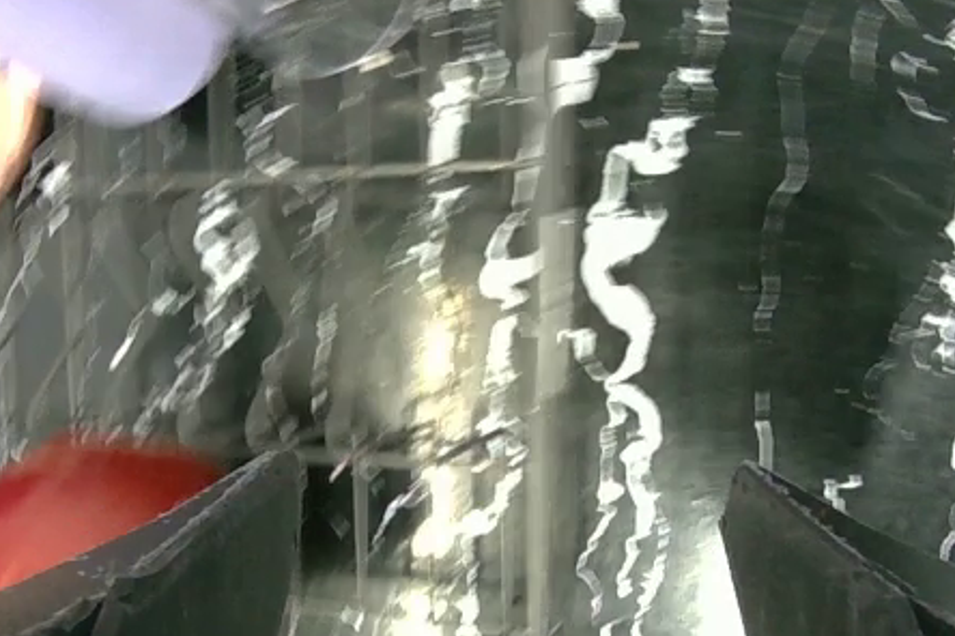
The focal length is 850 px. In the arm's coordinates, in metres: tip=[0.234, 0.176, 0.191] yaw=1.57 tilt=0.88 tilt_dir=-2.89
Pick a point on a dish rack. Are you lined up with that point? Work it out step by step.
Dish rack: pixel (321, 271)
Going straight down, the gripper lands at: (645, 411)
Error right in the picture ≈ -0.133 m
Error up in the picture ≈ 0.056 m
Picture right, in the arm's axes = (cos(yaw), sin(yaw)) = (cos(1.57), sin(1.57)) = (0.001, 1.000)
Picture up, in the arm's axes = (-sin(yaw), cos(yaw)) = (-1.000, 0.001)
Move = error right × picture right + error up × picture up = -0.133 × (0.001, 1.000) + 0.056 × (-1.000, 0.001) = (-0.056, -0.133) m
Target = tip + move = (0.234, 0.176) + (-0.056, -0.133) = (0.178, 0.043) m
Distance to move = √((-0.056)² + (-0.133)²) = 0.144 m
Lined up (within 0.02 m)? 0.144 ≥ 0.02, so no
